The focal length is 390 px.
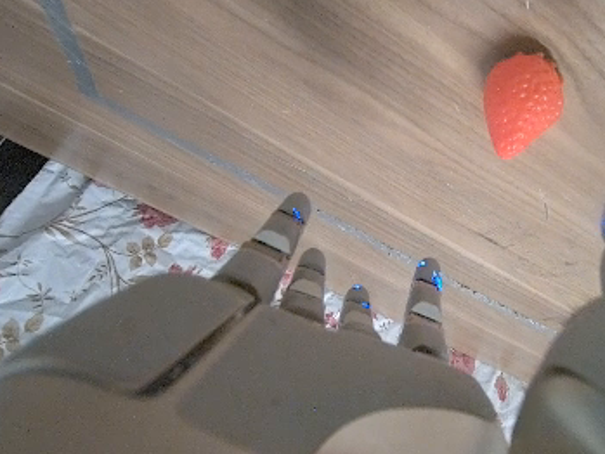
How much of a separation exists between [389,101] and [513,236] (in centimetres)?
16.2

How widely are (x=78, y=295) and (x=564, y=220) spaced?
0.624 metres

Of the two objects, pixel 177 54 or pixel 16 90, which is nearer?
pixel 177 54

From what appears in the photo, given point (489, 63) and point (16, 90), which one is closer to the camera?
point (489, 63)

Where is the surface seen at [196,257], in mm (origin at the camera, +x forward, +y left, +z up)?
(666, 153, -45)

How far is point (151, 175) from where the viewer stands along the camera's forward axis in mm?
548

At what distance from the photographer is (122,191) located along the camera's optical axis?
655 millimetres

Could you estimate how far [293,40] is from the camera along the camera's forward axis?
0.248 meters

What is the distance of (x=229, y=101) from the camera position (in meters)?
0.333

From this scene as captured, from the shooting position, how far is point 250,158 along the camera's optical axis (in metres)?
0.396

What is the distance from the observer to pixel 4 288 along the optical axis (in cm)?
62.2

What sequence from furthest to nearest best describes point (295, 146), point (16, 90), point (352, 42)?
point (16, 90)
point (295, 146)
point (352, 42)

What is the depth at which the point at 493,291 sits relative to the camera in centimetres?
41.2

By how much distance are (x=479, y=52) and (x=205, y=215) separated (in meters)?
0.465

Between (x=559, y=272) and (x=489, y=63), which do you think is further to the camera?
(x=559, y=272)

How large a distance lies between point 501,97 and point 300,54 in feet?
0.437

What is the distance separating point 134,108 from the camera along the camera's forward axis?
415 millimetres

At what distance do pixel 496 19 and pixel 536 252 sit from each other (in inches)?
8.38

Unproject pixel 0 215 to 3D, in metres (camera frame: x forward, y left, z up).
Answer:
(0.651, 0.387, 0.012)

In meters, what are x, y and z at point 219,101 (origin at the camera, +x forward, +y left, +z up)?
(0.340, 0.060, 0.091)

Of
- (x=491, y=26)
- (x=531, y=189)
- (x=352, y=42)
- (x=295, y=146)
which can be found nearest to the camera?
(x=491, y=26)

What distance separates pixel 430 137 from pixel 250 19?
129 mm

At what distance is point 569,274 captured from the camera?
313mm
